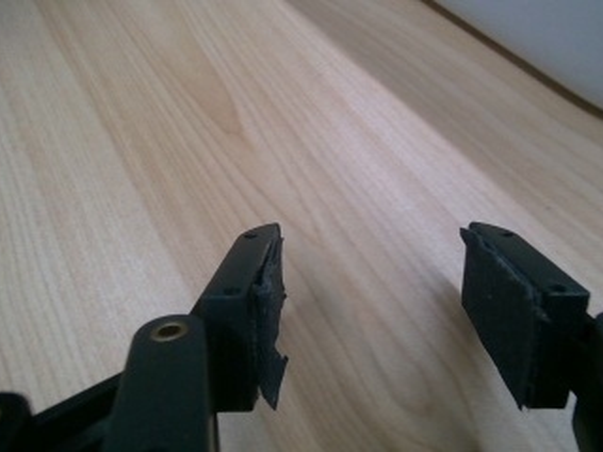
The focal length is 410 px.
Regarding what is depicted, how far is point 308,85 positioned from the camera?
6.09 inches

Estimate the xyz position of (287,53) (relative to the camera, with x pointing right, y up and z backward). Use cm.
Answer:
(-0.5, 6.9, -16.5)

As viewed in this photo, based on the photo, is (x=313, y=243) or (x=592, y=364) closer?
(x=592, y=364)

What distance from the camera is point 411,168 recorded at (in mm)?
130

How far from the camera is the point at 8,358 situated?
4.60 inches

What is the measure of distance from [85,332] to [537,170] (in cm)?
14.2

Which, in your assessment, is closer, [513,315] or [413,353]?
[513,315]

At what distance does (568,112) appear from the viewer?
0.133m

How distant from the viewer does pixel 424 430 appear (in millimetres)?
93

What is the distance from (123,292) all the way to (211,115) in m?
0.069

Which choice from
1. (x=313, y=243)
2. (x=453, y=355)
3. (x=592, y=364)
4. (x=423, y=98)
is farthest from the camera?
(x=423, y=98)

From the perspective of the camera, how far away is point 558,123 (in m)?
0.131

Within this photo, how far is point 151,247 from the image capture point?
0.421 feet

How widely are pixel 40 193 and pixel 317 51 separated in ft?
0.368

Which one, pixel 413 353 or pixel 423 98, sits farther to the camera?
pixel 423 98

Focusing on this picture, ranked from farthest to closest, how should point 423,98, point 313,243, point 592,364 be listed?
point 423,98
point 313,243
point 592,364

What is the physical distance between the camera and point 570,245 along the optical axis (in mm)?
110

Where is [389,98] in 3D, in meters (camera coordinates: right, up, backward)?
(0.032, 0.046, -0.147)

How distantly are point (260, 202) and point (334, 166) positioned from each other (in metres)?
0.027

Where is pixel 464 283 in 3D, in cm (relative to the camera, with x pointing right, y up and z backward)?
(4.3, -1.5, -10.4)

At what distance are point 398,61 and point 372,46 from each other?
1.4cm

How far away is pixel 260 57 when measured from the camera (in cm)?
16.6

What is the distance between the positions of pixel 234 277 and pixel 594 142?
0.125 meters
